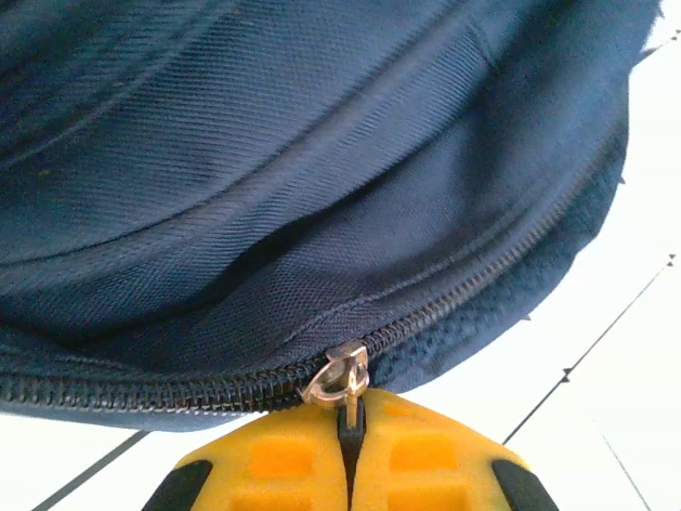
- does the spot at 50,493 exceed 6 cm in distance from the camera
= Yes
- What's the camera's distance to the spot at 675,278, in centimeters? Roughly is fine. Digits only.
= 24
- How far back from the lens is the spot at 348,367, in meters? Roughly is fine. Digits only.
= 0.09
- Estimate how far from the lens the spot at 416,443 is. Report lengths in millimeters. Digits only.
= 71
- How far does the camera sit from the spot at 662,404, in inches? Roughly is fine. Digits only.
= 9
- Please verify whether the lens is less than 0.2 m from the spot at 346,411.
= Yes
